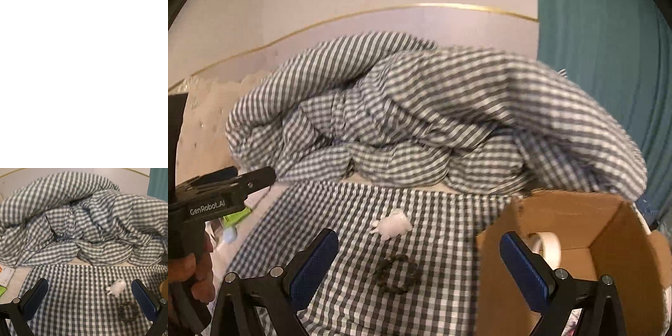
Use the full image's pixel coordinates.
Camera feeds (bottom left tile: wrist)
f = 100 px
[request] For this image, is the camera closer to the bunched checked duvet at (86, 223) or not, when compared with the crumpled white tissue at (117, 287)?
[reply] No
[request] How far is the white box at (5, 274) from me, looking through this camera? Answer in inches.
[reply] 13.5 in
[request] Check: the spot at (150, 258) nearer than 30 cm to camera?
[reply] No
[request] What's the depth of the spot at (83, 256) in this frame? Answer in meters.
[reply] 0.440 m
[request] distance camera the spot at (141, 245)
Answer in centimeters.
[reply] 41.9 cm
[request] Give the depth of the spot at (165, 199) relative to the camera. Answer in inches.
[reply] 40.0 in
